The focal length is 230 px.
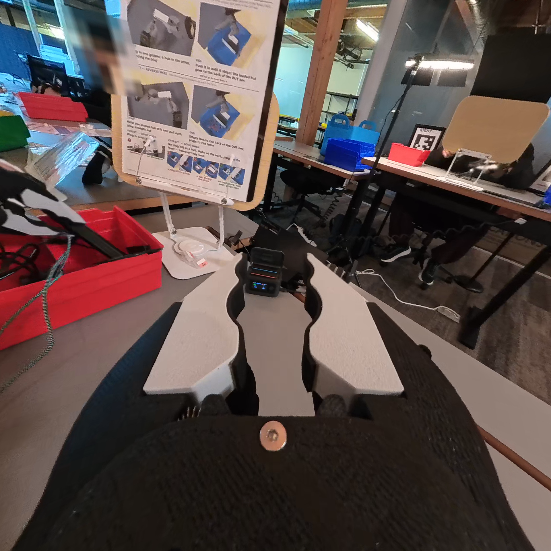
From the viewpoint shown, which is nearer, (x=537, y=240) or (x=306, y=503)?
(x=306, y=503)

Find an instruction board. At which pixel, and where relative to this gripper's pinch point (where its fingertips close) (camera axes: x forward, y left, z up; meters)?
(197, 98), offset (0.295, 0.152, 0.330)

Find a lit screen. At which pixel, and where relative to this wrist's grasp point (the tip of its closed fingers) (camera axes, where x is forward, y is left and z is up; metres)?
(262, 286), offset (0.349, 0.028, -0.038)

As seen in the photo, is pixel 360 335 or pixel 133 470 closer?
pixel 133 470

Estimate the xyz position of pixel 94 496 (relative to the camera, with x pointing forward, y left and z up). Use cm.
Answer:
(4.2, 3.3, -4.0)

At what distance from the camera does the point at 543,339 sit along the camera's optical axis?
1735 millimetres

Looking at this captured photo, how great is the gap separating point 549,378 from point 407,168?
1572 millimetres

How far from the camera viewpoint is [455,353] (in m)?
0.482

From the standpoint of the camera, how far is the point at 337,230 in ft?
7.289

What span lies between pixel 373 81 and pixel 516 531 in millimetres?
4359

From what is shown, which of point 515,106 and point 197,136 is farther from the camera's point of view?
point 515,106

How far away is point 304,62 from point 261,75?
182.37 inches

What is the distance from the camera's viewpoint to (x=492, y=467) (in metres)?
0.049

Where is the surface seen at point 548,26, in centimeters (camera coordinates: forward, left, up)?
(227.7, -268.9, 245.2)

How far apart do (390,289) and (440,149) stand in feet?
3.723

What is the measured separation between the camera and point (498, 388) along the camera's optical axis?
0.428 m

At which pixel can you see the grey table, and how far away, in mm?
[89,372], 329 mm

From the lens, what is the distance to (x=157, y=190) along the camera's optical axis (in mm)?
508

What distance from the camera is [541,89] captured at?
0.929m

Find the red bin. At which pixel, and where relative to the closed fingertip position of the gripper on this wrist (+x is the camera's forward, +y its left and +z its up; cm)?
(89,286), offset (21.1, 29.3, -3.1)

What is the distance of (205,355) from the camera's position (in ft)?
0.238
